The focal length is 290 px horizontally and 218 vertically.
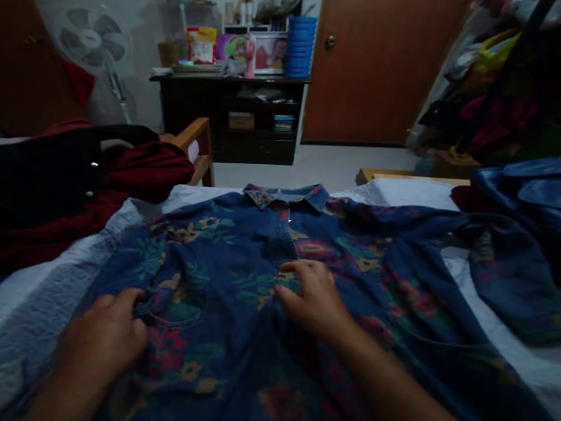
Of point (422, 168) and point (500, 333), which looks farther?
point (422, 168)

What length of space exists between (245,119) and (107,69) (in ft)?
3.154

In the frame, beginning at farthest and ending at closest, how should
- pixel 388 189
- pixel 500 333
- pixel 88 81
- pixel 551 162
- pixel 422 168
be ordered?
1. pixel 88 81
2. pixel 422 168
3. pixel 388 189
4. pixel 551 162
5. pixel 500 333

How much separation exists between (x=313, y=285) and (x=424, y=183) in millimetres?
563

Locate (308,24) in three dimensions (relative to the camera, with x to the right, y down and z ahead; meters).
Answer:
(0.125, -1.177, 1.388)

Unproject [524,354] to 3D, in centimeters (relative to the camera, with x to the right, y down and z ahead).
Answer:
(28.5, 22.7, 37.2)

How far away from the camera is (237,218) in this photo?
2.055 ft

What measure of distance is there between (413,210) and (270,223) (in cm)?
27.9

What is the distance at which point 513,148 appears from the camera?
5.125 feet

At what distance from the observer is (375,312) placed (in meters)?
0.448

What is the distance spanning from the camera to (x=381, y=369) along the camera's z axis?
28.2cm

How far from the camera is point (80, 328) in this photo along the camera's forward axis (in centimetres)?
26.5

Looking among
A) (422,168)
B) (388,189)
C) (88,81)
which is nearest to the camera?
(388,189)

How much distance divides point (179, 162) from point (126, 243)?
23.0 cm

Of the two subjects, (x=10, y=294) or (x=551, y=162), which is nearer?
(x=10, y=294)

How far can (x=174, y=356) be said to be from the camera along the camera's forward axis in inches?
13.98

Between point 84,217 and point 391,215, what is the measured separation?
53.3 cm

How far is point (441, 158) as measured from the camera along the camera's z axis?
3.917 feet

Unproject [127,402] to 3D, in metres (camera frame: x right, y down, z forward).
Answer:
(-0.173, 0.288, 0.304)

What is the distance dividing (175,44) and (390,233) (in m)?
1.835

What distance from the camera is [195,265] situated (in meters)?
0.476

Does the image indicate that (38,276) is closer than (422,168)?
Yes

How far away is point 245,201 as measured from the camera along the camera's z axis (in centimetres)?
68.6
